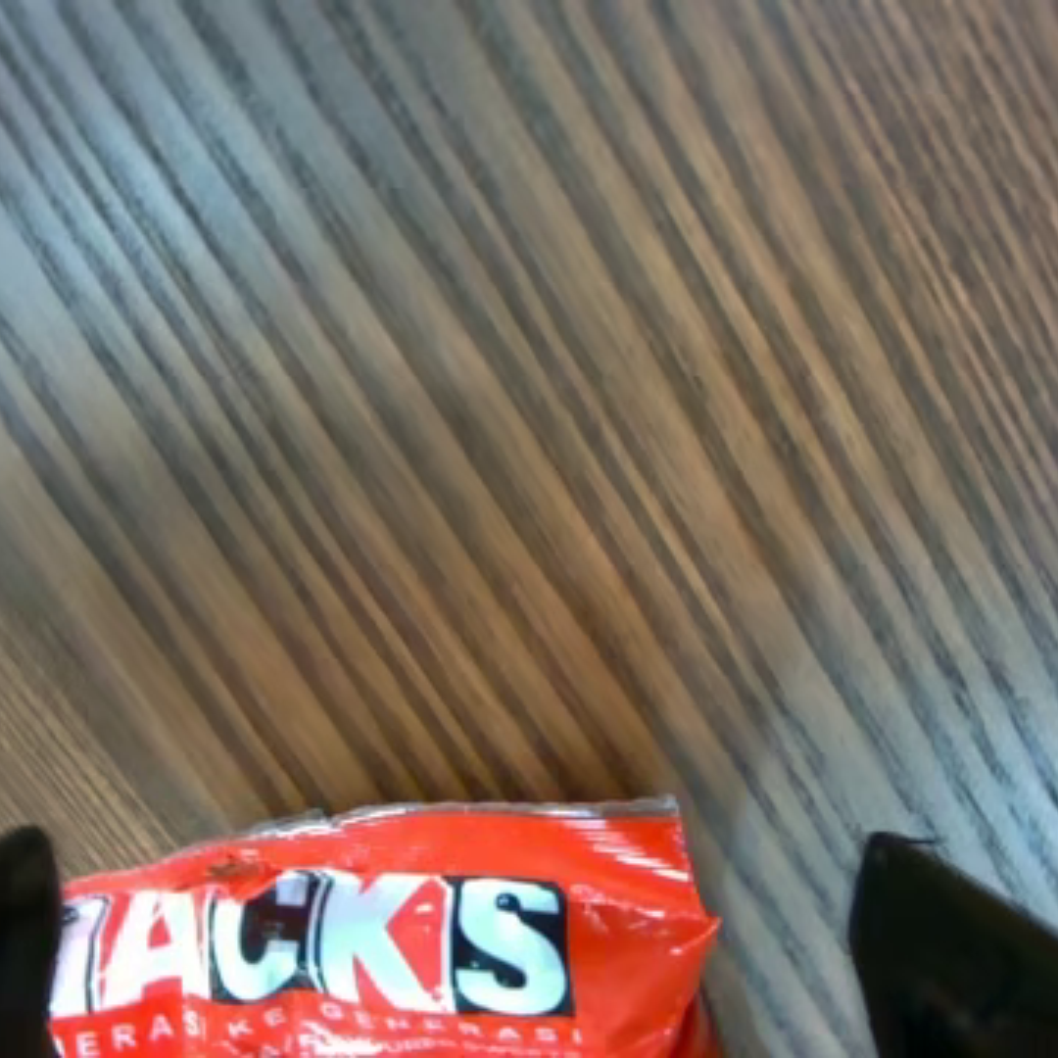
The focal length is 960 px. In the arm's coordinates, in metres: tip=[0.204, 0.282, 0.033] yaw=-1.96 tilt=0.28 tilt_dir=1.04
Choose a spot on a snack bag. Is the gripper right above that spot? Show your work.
Snack bag: pixel (407, 924)
Going straight down, the gripper lands at: (543, 657)
Gap right in the image ≈ -0.011 m
Gap up in the image ≈ -0.024 m
Image right, in the arm's axes = (cos(yaw), sin(yaw)) = (cos(-1.96), sin(-1.96)) = (-0.379, -0.925)
Image up, in the arm's axes = (-sin(yaw), cos(yaw)) = (0.925, -0.379)
Move = gap right × image right + gap up × image up = -0.011 × (-0.379, -0.925) + (-0.024) × (0.925, -0.379) = (-0.018, 0.019) m
Goal = tip + move = (0.204, 0.282) + (-0.018, 0.019) = (0.186, 0.301) m
Length of the move = √((-0.018)² + 0.019²) = 0.026 m
Lined up (within 0.02 m)? 0.026 ≥ 0.02, so no
